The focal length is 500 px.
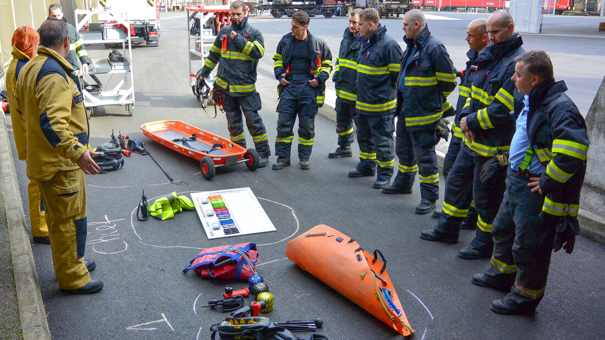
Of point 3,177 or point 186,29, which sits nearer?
point 3,177

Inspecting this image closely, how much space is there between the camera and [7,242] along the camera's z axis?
461 cm

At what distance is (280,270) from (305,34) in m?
3.85

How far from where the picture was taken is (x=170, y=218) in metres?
5.77

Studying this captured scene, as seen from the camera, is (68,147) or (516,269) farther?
(516,269)

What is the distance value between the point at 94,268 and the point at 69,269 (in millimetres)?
573

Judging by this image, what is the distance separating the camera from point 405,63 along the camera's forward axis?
19.3 ft

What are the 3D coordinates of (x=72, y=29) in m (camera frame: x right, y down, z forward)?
(-4.08, -2.50, 8.95)

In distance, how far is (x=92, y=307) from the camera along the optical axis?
4039 mm

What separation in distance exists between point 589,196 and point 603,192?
0.63 feet

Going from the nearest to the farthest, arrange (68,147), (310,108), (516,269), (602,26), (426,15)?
1. (68,147)
2. (516,269)
3. (310,108)
4. (602,26)
5. (426,15)

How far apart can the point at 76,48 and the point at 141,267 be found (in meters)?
5.98

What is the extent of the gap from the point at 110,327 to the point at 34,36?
2562 mm

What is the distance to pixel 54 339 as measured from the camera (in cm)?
363

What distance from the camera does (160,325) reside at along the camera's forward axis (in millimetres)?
3828

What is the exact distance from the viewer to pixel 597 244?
526cm

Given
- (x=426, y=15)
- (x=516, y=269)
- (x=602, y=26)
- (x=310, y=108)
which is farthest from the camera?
(x=426, y=15)

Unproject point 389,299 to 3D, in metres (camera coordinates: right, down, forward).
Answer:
(0.66, 0.98, 3.81)

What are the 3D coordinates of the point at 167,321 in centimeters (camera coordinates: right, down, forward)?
(-104, 117, 388)

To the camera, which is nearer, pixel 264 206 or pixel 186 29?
pixel 264 206

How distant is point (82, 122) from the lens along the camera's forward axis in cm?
397

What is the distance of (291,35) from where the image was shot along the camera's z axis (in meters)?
7.32

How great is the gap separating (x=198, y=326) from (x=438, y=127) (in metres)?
3.44
